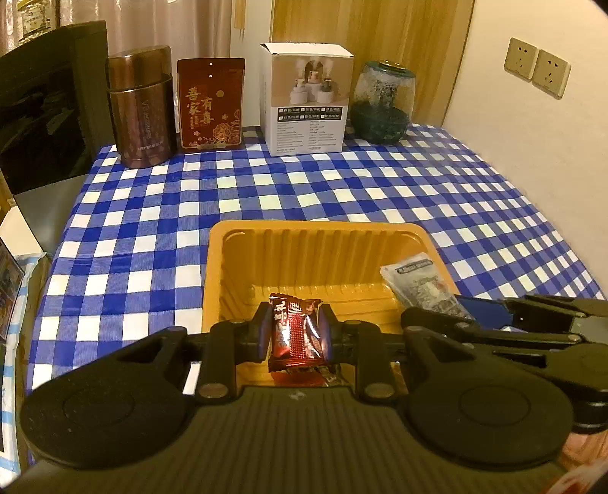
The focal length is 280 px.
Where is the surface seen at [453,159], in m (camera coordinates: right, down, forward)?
(0.356, -0.183, 0.553)

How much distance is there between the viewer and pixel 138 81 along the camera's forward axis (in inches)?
13.01

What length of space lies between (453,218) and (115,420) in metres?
0.46

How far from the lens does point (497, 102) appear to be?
49.8 centimetres

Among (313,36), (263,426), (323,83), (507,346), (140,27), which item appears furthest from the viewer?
(140,27)

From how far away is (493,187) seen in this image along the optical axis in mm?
492

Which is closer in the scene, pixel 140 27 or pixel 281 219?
pixel 281 219

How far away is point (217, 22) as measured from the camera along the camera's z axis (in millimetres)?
975

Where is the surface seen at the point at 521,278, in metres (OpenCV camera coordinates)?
(0.331, 0.057, 0.316)

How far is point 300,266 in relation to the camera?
10.91 inches

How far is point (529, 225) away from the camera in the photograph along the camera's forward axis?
0.41m

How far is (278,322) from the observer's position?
137 millimetres

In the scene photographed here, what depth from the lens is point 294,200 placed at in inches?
15.50

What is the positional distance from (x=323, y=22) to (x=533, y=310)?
0.57 meters

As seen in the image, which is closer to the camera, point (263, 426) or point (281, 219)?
point (263, 426)

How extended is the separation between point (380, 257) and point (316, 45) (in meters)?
0.37

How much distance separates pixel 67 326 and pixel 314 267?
269 millimetres

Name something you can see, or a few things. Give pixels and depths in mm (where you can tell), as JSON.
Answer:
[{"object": "brown canister", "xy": [140, 106], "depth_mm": 355}, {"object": "dark red candy wrapper", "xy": [294, 334], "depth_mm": 133}, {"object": "orange tray", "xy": [319, 231], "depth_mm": 261}, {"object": "glass jar", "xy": [382, 101]}, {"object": "white carton", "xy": [307, 99], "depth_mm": 414}]
